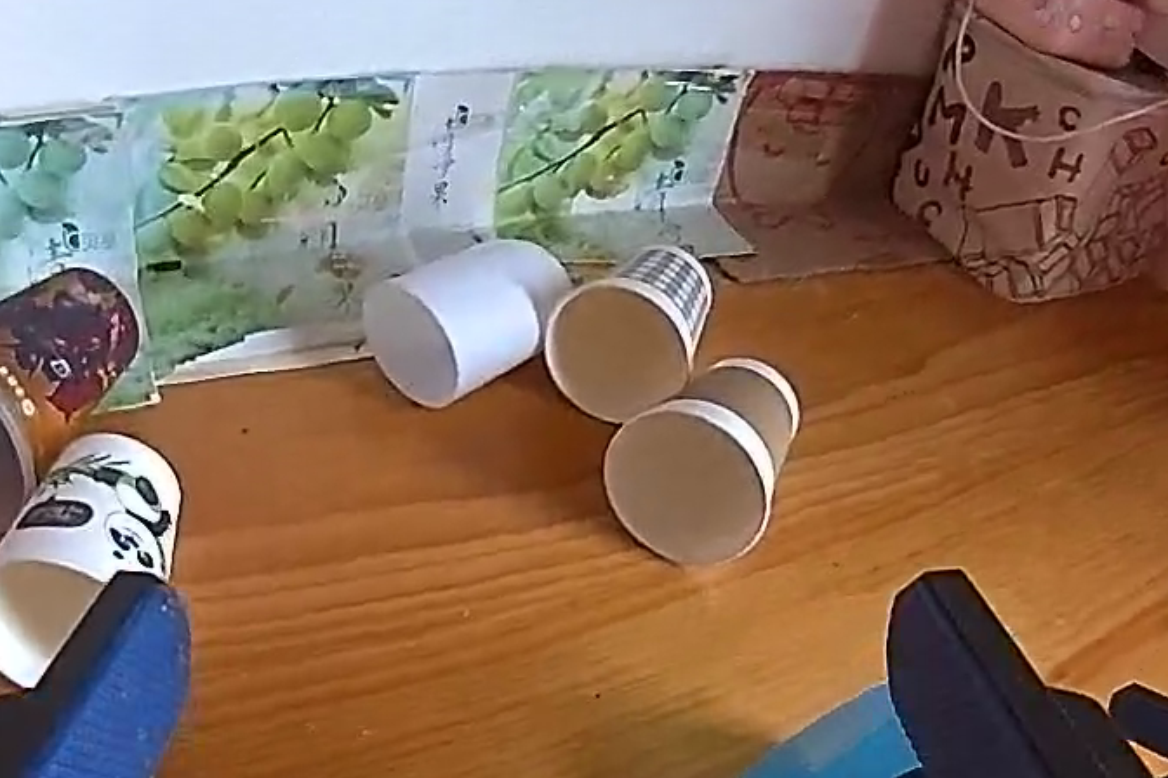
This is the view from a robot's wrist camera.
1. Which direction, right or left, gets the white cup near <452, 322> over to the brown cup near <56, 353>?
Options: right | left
left
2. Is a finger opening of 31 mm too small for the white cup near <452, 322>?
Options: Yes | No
Yes
